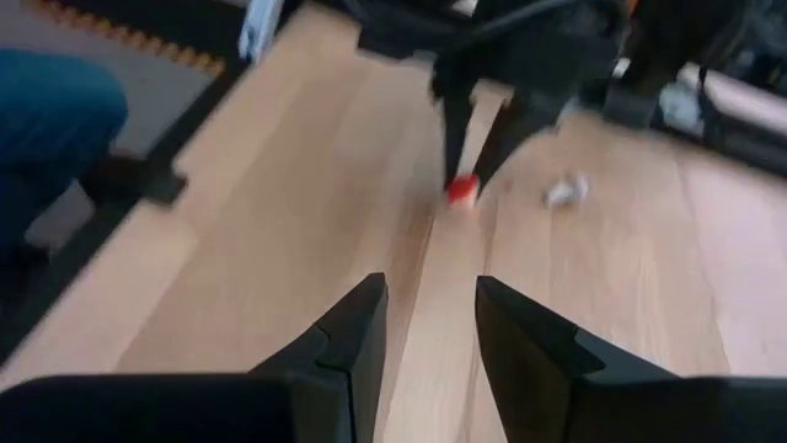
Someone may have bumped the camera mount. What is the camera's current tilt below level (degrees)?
About 53 deg.
